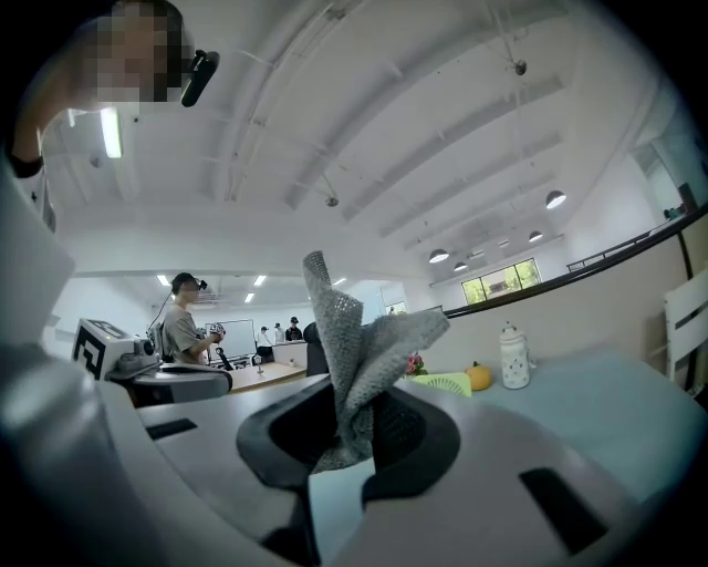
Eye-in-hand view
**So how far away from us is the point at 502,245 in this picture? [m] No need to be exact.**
Roughly 4.37 m.

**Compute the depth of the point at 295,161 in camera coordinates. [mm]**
Its depth is about 2166 mm.

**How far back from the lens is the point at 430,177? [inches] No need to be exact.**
Maybe 121 in.

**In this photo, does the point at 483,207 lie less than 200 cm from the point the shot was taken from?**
no

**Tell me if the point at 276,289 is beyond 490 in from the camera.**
no

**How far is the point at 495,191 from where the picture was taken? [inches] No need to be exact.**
It's roughly 129 in from the lens.

